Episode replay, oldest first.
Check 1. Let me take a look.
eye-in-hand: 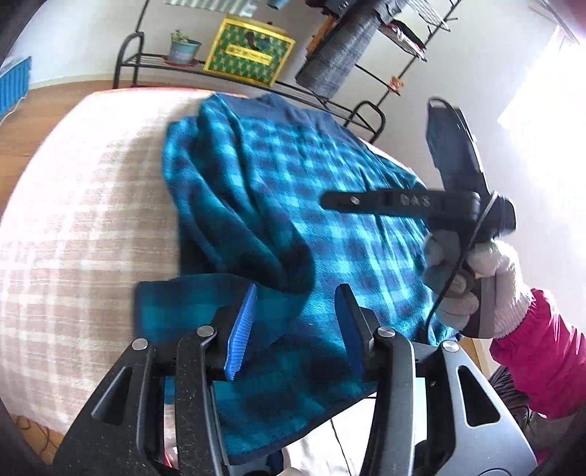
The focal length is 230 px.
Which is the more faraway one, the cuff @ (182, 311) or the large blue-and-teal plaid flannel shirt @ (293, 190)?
large blue-and-teal plaid flannel shirt
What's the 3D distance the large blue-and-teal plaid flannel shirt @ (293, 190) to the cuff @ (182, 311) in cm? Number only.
23.1
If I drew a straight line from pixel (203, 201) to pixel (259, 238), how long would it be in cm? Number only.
6.7
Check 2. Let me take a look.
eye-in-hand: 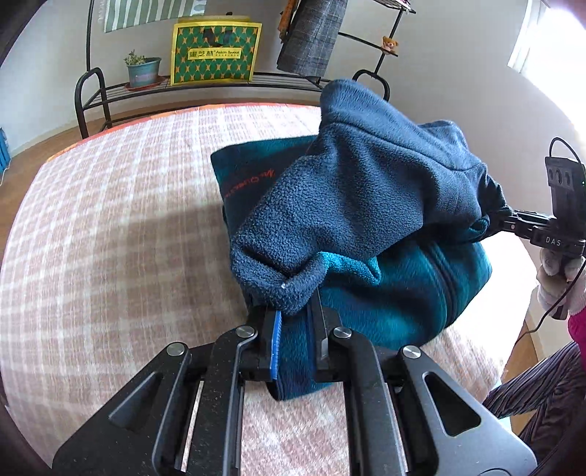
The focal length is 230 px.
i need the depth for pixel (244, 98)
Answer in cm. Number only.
113.3
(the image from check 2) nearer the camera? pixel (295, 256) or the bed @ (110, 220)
pixel (295, 256)
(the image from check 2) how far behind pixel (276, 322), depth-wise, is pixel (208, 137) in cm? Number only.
24.3
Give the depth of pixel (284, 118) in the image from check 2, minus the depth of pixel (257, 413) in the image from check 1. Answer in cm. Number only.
28.2
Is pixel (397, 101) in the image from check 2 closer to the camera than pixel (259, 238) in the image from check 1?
No
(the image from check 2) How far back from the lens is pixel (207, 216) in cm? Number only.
22.8
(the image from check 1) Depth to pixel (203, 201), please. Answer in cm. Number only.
21.1
